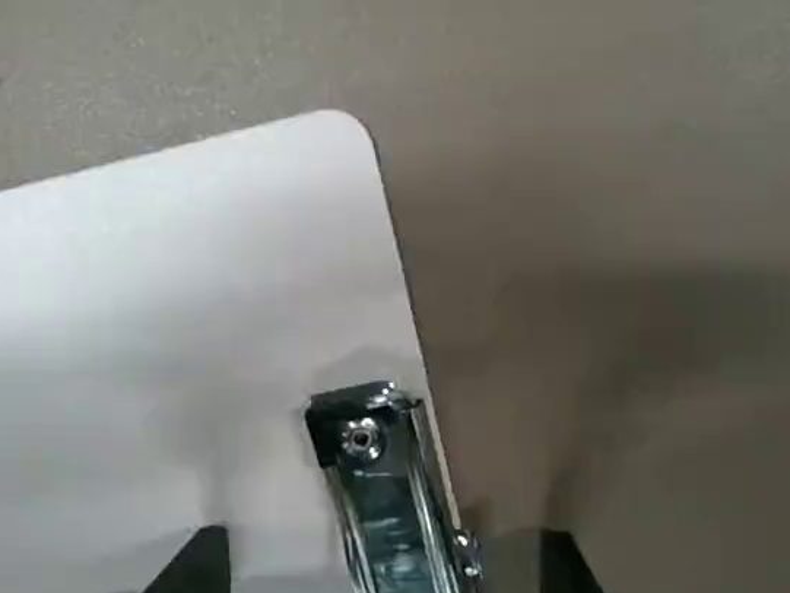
**How far off are the gripper fingertips from the metal clip at (389, 542)?**
About 1.9 centimetres from the metal clip at (389, 542).

